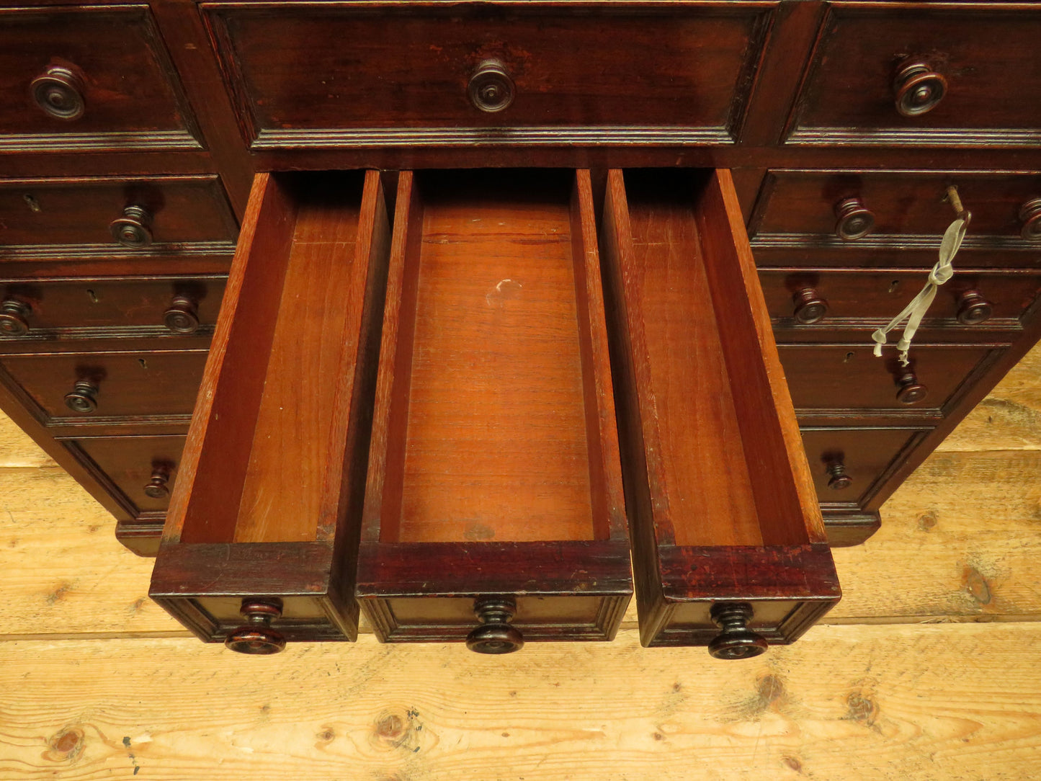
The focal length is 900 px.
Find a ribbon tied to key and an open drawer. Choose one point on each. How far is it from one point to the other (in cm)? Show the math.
Ribbon tied to key: pixel (931, 283), depth ≈ 77.7 cm
Open drawer: pixel (704, 424), depth ≈ 72.6 cm
Gap in the image plane ≈ 23.8 cm
Depth gap = 77.7 − 72.6 = 5.1 cm
Total distance = √(gap in the image plane² + depth gap²) = √(23.8² + 5.1²) = 24.3 cm
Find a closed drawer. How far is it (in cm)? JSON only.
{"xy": [877, 377], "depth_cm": 101.0}
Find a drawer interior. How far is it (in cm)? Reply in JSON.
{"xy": [491, 367], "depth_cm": 74.6}
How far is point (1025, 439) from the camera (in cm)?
132.3
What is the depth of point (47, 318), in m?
0.899
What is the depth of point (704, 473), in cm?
70.5
